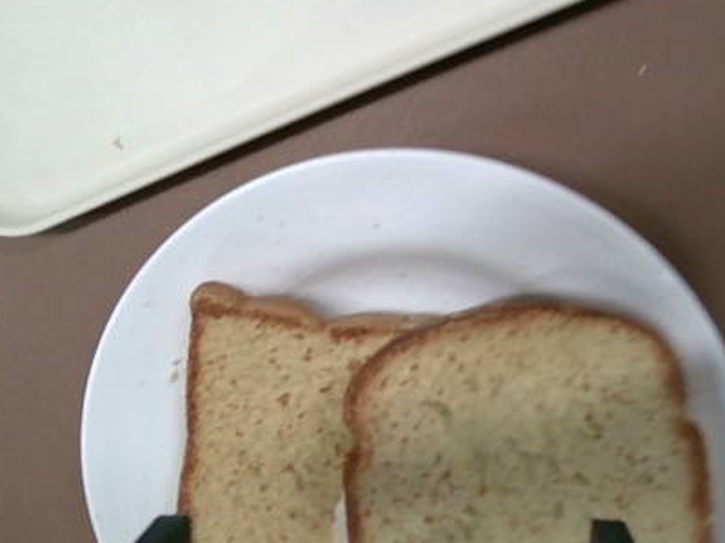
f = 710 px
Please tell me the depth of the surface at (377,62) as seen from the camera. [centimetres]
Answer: Around 23.5 centimetres.
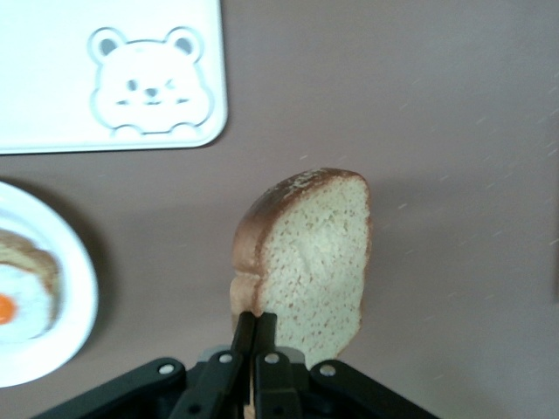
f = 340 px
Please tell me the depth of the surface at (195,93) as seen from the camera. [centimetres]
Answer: Around 32.9 centimetres.
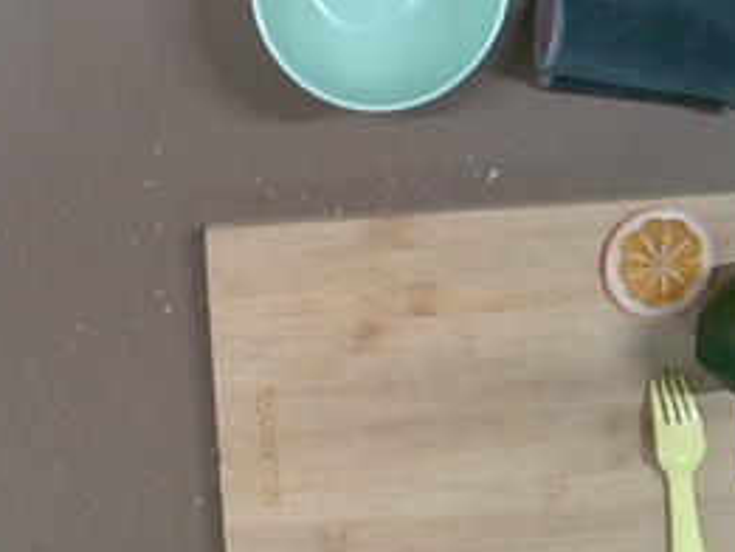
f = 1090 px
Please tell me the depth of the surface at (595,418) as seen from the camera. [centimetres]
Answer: Around 60.8 centimetres.
